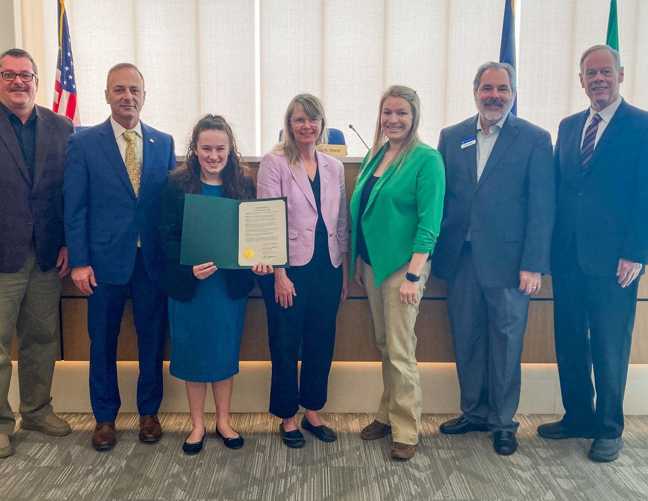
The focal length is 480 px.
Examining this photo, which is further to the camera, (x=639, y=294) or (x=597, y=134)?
(x=639, y=294)

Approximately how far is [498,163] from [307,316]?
1045mm

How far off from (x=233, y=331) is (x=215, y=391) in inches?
12.0

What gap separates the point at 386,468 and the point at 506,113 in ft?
5.20

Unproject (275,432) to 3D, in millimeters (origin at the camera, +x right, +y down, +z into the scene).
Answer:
(-234, 874, 2329)

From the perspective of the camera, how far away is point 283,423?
224cm

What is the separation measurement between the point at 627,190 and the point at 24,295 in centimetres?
264

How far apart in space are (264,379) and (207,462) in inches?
22.4

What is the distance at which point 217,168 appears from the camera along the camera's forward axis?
1.97m

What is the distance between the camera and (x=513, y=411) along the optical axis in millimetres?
2232

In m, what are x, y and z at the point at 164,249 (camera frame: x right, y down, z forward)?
(-0.65, 0.00, 1.94)

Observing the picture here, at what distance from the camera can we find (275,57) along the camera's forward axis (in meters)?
4.26

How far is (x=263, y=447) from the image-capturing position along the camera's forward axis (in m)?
2.18

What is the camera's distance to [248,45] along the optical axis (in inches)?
166

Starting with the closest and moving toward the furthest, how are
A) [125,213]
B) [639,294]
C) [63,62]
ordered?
[125,213]
[639,294]
[63,62]

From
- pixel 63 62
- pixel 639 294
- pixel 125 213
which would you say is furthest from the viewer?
pixel 63 62

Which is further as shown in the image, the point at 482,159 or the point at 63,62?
the point at 63,62

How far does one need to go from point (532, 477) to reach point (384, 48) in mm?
3591

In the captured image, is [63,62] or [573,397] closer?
[573,397]

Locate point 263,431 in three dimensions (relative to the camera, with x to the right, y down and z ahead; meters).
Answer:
(-0.29, 0.87, 2.34)

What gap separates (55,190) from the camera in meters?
2.07

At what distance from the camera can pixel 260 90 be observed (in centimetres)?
431

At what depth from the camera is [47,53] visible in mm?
4196
